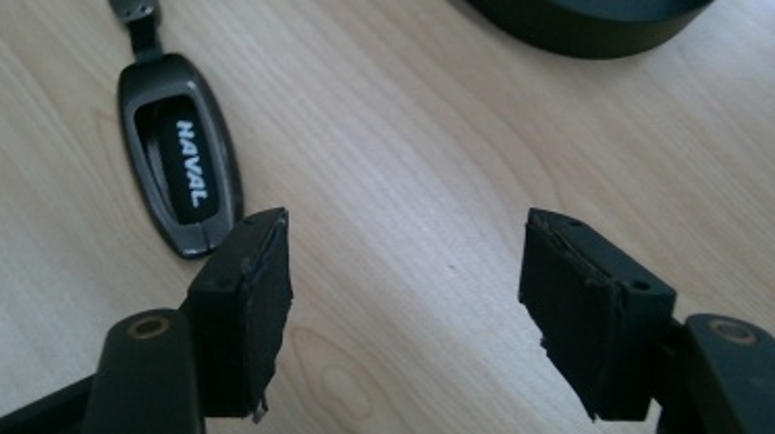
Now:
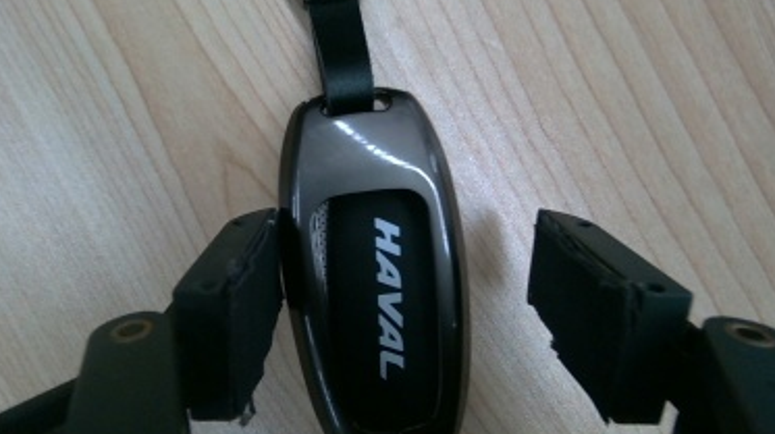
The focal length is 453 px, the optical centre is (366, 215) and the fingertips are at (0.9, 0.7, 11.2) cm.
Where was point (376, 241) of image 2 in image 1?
[178, 132]
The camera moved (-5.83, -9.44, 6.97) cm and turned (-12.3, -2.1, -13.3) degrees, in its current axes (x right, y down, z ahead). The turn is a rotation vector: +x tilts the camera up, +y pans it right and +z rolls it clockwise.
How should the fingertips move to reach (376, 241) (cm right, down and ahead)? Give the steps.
Same point in image 1: (178, 132)
Lens distortion: small
Without the rotation = (178, 132) rotated by (12.3, 2.1, 13.3) degrees = (221, -15)
Shift in y = -15 − 241 = -256 px
Pixels from centre = -15 − 215 = -230 px
Depth = (focal length × move down − pixels from centre × move ahead) ÷ shift = (453 × (-9.44) − (-230) × 6.97) ÷ (-256) = (-4276.32 − (-1603.1)) ÷ (-256) = -2673.22 ÷ (-256) = 10.4 cm
Right of the camera = (x − centre x) × depth ÷ focal length = (376 − 366) × 10.4 ÷ 453 = 0.2 cm
Down from the camera = (y − centre y) × depth ÷ focal length = (241 − 215) × 10.4 ÷ 453 = 0.6 cm
From the fingertips = (right, down, depth) − fingertips = (0.2, 0.6, 10.4) − (0.9, 0.7, 11.2) = (-0.7, -0.1, -0.8) cm
If I closed now, would that point be between the fingertips? yes
